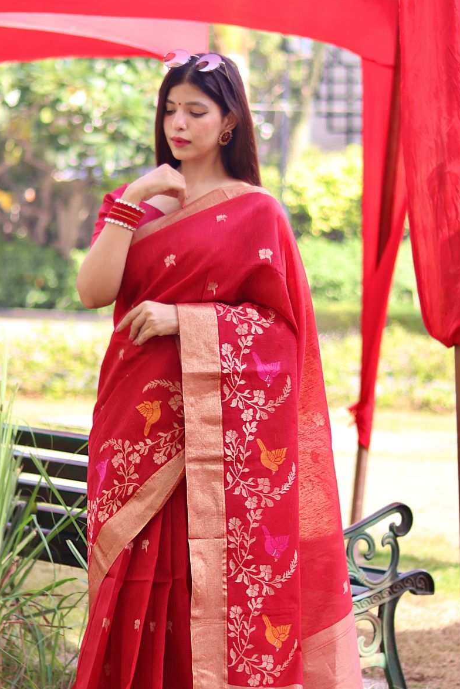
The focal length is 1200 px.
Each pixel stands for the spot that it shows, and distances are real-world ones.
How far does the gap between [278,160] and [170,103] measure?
22.7 meters

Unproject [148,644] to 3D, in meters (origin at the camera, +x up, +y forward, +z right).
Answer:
(-0.70, 2.76, -0.19)

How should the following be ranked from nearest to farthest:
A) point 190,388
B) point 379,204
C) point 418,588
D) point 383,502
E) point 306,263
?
point 190,388
point 418,588
point 379,204
point 383,502
point 306,263

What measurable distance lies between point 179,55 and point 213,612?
132 centimetres

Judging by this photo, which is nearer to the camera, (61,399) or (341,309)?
(61,399)

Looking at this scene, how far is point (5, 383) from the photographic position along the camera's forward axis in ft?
11.6

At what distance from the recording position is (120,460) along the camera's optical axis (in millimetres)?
2812

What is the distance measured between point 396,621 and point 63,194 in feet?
65.1

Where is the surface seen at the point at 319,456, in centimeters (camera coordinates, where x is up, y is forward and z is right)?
(-28, 298, 22)

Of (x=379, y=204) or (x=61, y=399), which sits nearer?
(x=379, y=204)

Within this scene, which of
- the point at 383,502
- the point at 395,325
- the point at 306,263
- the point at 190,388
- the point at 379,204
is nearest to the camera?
the point at 190,388

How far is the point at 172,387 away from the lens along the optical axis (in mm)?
2826

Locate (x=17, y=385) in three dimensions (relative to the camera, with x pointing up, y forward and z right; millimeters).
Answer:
(-121, 3547, -630)

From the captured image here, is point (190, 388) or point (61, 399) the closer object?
point (190, 388)

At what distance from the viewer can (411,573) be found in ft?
12.6

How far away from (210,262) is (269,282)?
0.15 meters

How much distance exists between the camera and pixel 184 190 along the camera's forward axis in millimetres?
2848

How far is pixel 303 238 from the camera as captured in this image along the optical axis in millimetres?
21550

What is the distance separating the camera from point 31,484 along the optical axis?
4.07 meters

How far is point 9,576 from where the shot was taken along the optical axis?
358 centimetres

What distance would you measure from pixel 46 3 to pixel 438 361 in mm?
7600

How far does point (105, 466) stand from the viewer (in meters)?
2.83

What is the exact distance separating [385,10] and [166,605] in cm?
353
